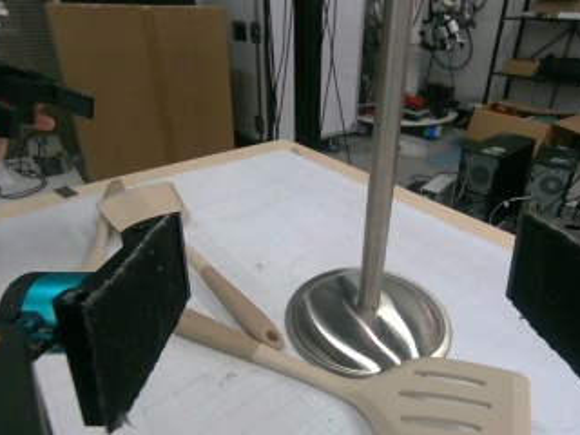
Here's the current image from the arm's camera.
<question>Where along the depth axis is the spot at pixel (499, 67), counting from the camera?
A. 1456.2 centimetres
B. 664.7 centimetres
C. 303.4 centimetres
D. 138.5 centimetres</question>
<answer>C.</answer>
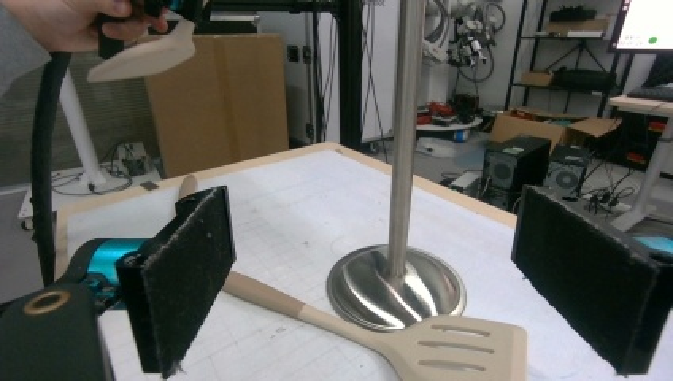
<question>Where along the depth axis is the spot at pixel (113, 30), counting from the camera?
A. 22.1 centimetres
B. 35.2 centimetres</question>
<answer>B.</answer>
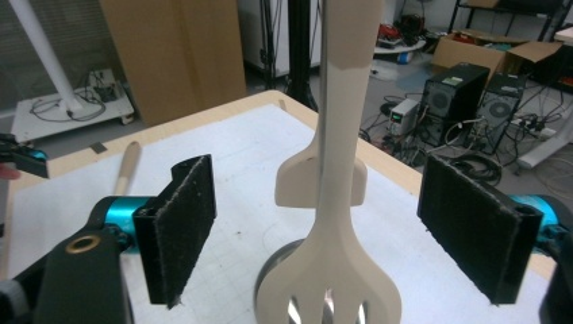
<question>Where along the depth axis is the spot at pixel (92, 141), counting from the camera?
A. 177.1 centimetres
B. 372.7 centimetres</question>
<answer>A.</answer>
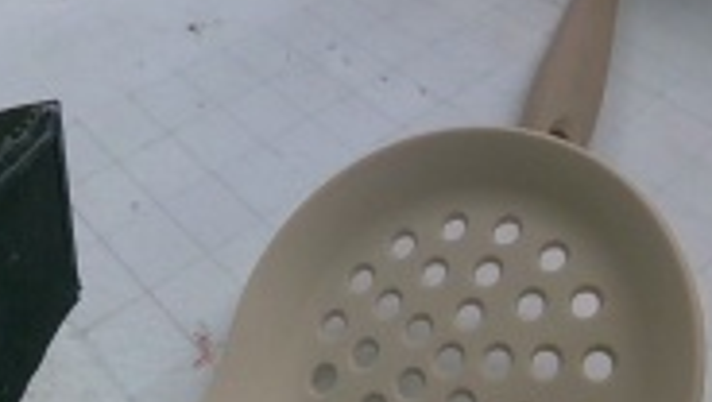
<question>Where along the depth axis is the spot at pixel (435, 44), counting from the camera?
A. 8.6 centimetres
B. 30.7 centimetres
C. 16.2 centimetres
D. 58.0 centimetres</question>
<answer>B.</answer>
